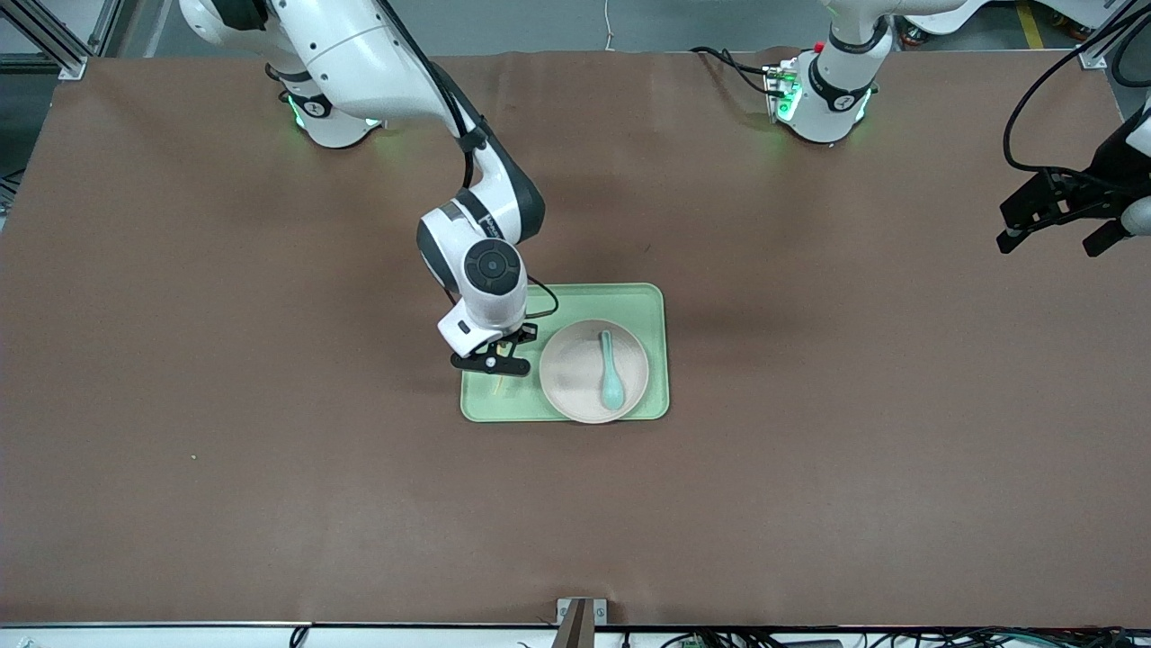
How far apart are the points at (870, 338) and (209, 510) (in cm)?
123.7
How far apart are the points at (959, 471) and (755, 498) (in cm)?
36.0
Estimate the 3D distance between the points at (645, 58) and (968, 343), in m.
0.908
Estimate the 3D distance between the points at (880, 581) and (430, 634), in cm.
74.5
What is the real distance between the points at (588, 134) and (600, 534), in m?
0.821
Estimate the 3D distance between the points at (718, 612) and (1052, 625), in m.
0.531
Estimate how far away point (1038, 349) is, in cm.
111.2
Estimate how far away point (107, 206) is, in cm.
126.2
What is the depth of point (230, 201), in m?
1.262
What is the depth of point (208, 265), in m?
1.209
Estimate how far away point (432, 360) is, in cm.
112.7
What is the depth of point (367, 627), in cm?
97.4
